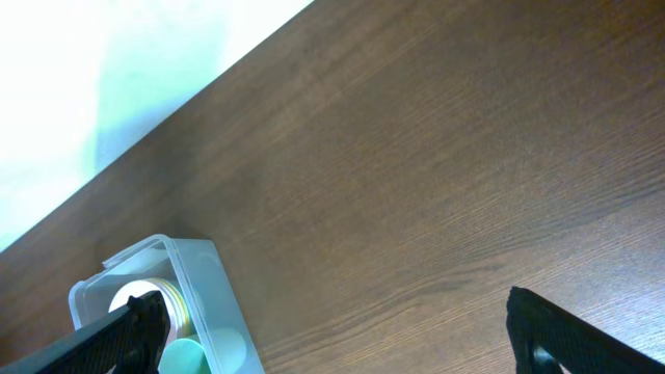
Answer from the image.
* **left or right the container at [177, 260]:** Left.
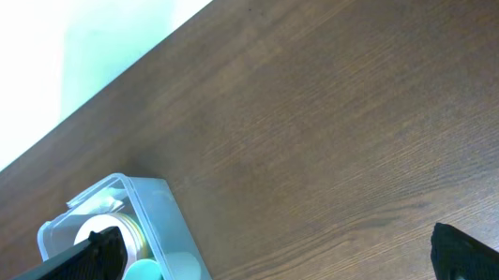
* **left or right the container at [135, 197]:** Left.
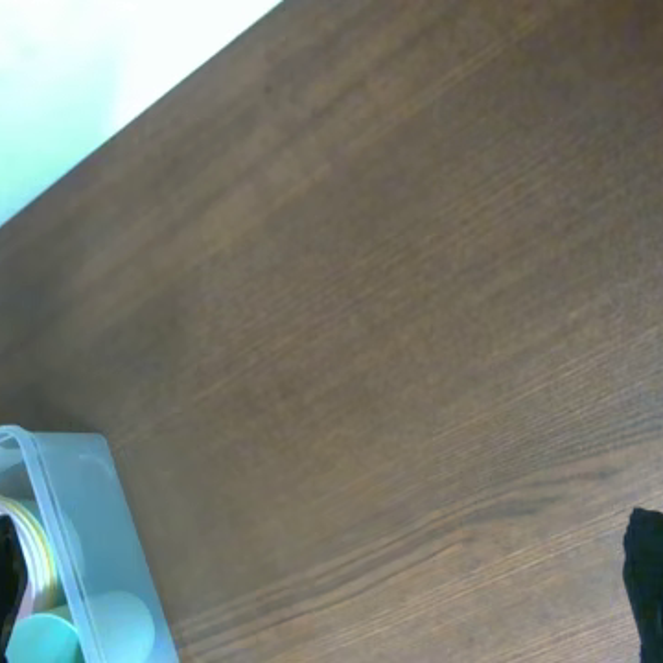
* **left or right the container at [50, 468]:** Left.
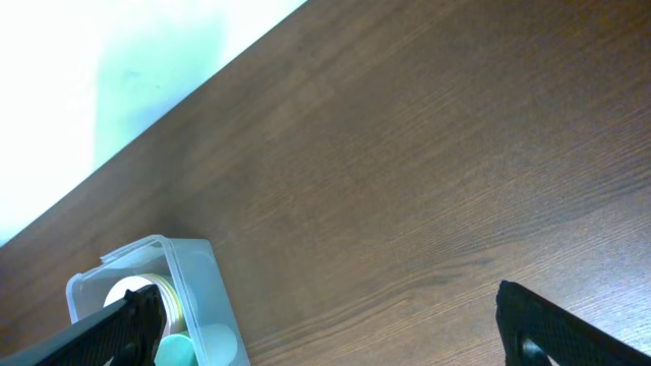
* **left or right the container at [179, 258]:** Left.
